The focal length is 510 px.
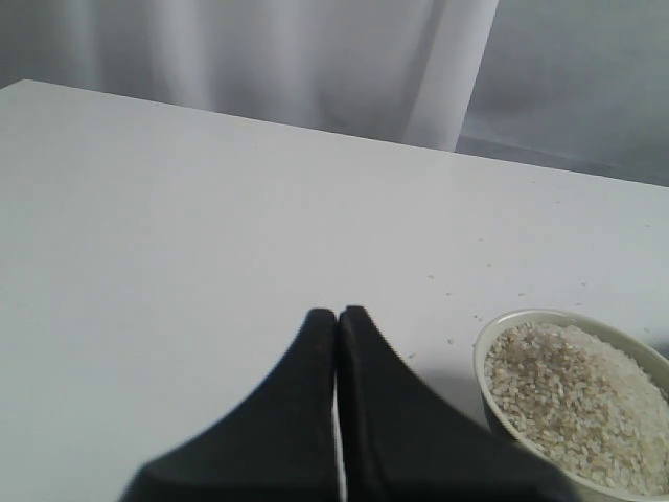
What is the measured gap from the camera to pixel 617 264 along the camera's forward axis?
0.478 m

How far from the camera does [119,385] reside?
31.7 centimetres

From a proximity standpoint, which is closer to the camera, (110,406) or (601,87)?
(110,406)

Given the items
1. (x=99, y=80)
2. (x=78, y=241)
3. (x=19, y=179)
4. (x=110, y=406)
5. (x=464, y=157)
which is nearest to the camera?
(x=110, y=406)

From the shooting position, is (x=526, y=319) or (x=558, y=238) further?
(x=558, y=238)

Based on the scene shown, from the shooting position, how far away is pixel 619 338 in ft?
1.019

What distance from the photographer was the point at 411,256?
452mm

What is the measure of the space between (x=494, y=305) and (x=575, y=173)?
33.5 centimetres

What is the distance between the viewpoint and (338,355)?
102 mm

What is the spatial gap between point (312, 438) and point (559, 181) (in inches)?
23.93

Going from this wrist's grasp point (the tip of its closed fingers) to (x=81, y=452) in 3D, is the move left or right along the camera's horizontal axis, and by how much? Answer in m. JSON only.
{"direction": "left", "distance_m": 0.137}

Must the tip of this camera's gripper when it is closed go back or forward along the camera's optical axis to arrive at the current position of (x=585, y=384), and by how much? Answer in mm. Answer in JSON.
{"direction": "forward", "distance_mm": 164}

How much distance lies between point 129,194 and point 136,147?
9.4 cm

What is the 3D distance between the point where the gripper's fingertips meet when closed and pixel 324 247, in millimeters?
331

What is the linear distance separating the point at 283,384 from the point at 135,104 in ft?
2.153

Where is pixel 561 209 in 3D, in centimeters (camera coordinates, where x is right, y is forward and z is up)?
(24.4, 55.1, 1.9)

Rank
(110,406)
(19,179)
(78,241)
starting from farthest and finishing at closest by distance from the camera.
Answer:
1. (19,179)
2. (78,241)
3. (110,406)

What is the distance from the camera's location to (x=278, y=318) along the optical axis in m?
0.373

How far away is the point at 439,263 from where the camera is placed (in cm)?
44.9

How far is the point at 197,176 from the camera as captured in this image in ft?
1.741

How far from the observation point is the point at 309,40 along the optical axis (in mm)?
660

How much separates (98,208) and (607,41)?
1.956 feet

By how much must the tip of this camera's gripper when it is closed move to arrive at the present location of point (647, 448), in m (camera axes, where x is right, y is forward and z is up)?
(0.153, 0.136, -0.077)

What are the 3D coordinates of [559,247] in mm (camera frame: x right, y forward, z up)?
(215, 491, -19)

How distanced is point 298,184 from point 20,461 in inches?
13.35

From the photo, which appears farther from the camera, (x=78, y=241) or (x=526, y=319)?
(x=78, y=241)

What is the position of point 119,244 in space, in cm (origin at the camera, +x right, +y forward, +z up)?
(-17.6, 42.8, -1.4)
